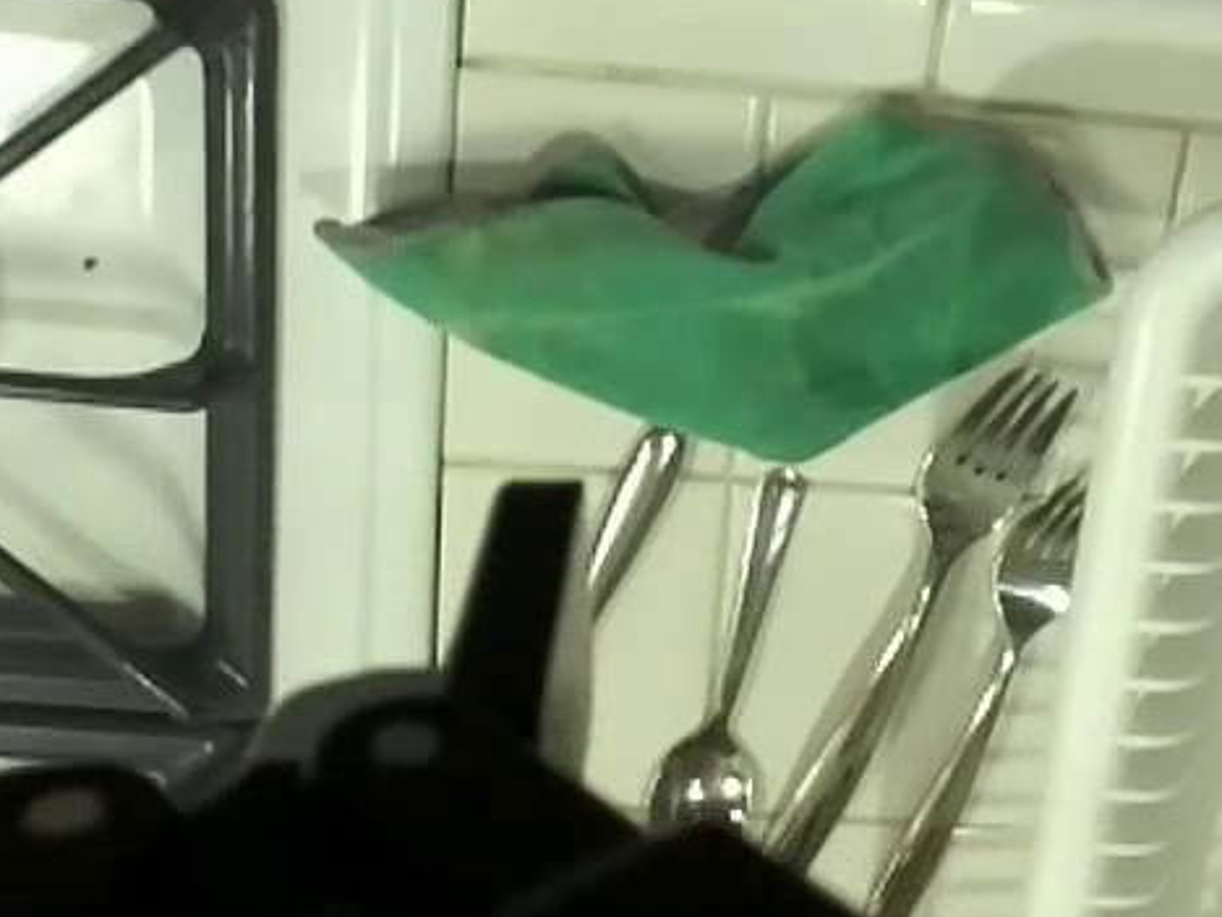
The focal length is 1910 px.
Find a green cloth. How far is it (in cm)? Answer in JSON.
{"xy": [768, 299], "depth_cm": 47.6}
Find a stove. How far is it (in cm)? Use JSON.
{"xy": [353, 144], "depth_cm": 49.6}
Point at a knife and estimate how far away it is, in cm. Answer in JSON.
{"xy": [627, 521], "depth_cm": 53.5}
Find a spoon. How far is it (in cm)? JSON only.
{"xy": [711, 777], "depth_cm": 56.1}
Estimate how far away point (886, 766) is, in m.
0.573
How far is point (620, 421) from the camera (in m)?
0.528
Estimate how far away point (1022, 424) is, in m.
0.528
